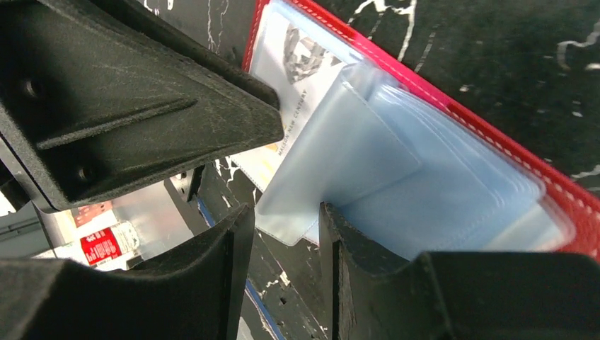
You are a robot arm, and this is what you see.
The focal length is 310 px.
Determine if the red card holder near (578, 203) is positioned left of the end effector.
Answer: No.
Where along the depth axis is the red card holder, counting from the camera in millimeters? No need to be exact.
Answer: About 82 millimeters.
